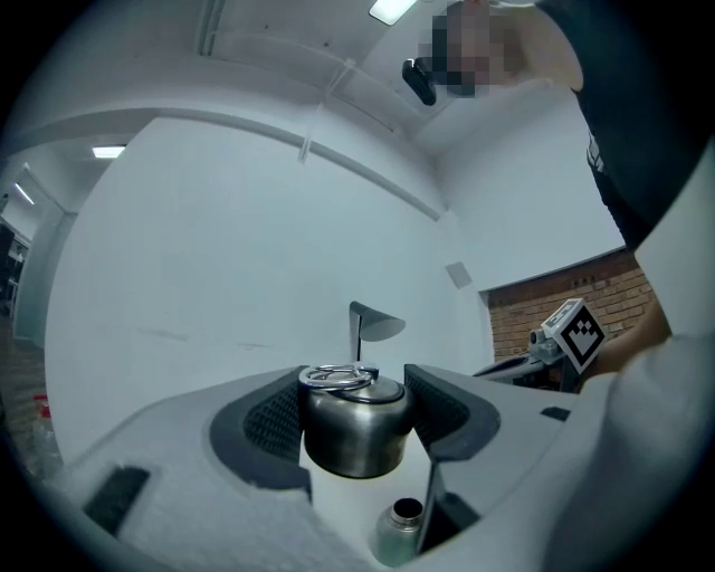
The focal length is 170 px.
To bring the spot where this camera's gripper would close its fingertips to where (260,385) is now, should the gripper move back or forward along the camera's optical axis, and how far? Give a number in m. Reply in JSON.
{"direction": "back", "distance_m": 0.039}

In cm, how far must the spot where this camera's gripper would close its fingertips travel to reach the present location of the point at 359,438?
4.9

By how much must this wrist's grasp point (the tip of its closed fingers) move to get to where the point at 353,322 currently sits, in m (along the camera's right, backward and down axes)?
(-0.023, -0.621, 0.110)

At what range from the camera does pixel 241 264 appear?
21.18 inches

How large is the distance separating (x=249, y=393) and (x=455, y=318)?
144.6 cm

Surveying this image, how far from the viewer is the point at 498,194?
3.640ft

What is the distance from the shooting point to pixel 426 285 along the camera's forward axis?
1107mm

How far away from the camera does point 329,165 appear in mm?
920

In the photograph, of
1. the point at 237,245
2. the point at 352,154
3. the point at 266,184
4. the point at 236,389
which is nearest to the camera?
the point at 236,389

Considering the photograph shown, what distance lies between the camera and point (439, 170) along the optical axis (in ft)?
5.61

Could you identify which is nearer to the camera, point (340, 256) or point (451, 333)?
point (340, 256)

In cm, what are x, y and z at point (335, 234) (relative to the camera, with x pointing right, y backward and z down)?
(-10.5, -80.6, -25.4)

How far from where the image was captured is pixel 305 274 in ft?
2.19

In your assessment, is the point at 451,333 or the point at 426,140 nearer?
the point at 451,333

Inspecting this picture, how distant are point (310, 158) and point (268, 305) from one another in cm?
88.9

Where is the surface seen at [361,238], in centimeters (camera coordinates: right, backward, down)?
(2.3, -89.3, -25.5)

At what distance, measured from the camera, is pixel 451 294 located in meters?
1.29

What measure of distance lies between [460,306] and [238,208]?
1.63 m

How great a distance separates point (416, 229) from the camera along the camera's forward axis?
123.7cm

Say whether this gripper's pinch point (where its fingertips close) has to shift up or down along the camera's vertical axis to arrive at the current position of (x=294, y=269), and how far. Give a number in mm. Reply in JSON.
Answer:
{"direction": "up", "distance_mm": 116}

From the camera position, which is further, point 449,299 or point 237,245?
point 449,299

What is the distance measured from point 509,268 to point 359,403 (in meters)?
1.51

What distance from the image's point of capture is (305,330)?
607 millimetres

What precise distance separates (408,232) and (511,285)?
0.99 metres

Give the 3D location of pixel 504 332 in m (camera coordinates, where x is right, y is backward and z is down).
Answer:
(1.217, -1.102, 0.389)

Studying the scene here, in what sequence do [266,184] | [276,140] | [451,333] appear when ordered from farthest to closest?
[451,333]
[276,140]
[266,184]

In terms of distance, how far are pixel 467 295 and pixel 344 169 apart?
136.2 cm
